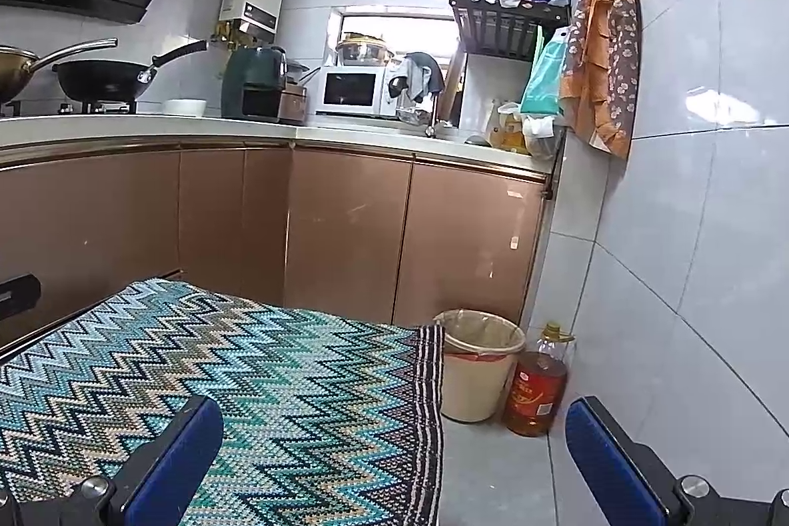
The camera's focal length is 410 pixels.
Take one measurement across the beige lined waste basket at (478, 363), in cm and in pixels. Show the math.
Real span ≈ 35.1 cm
Edges: (478, 311), (486, 420)
Apparent span = √((486 − 478)² + (420 − 311)²) = 109 px
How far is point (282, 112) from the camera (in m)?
1.604
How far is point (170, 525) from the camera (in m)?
0.073
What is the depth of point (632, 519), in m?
0.068
